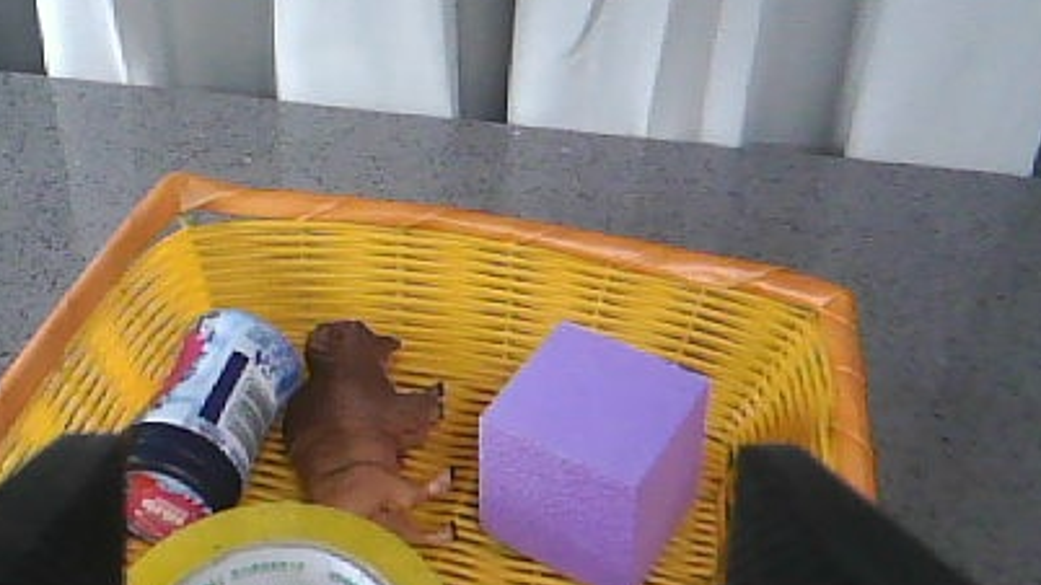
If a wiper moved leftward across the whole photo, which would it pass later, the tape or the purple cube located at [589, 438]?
The tape

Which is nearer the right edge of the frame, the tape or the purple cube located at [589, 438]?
The purple cube

